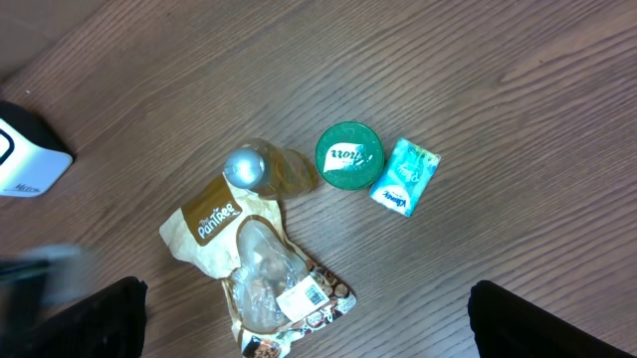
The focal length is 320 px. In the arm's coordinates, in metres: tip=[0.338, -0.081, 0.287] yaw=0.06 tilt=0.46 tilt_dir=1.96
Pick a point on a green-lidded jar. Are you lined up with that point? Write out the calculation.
Green-lidded jar: pixel (350, 154)
Where the gripper would land: (355, 208)
Gap right in the image ≈ -0.002 m
Gap up in the image ≈ 0.057 m
Image right, in the arm's axes = (cos(yaw), sin(yaw)) = (cos(0.06), sin(0.06)) = (0.998, 0.060)
Image up, in the arm's axes = (-sin(yaw), cos(yaw)) = (-0.060, 0.998)
Move = gap right · image right + gap up · image up = -0.002 · (0.998, 0.060) + 0.057 · (-0.060, 0.998) = (-0.005, 0.057) m
Target = tip + move = (0.338, -0.081) + (-0.005, 0.057) = (0.333, -0.024) m
Distance to move = √((-0.005)² + 0.057²) = 0.057 m
Lined up (within 0.02 m)? 0.057 ≥ 0.02, so no
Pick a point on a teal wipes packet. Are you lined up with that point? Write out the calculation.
Teal wipes packet: pixel (410, 169)
Where the gripper would land: (355, 208)
Gap right in the image ≈ 0.060 m
Gap up in the image ≈ 0.045 m
Image right, in the arm's axes = (cos(yaw), sin(yaw)) = (cos(0.06), sin(0.06)) = (0.998, 0.060)
Image up, in the arm's axes = (-sin(yaw), cos(yaw)) = (-0.060, 0.998)
Move = gap right · image right + gap up · image up = 0.060 · (0.998, 0.060) + 0.045 · (-0.060, 0.998) = (0.057, 0.049) m
Target = tip + move = (0.338, -0.081) + (0.057, 0.049) = (0.395, -0.032) m
Distance to move = √(0.057² + 0.049²) = 0.075 m
Lined up (within 0.02 m)? 0.075 ≥ 0.02, so no
